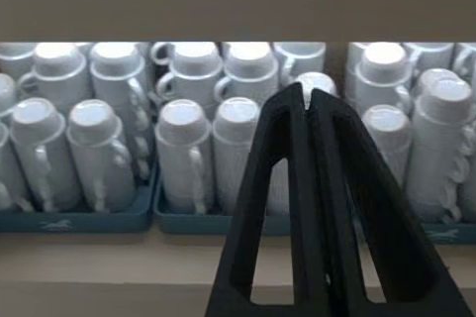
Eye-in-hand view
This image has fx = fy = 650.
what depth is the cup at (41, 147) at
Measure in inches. About 33.6 in from the camera.
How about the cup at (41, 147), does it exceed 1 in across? Yes.
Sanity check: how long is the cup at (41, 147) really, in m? Roughly 0.164 m at its longest.
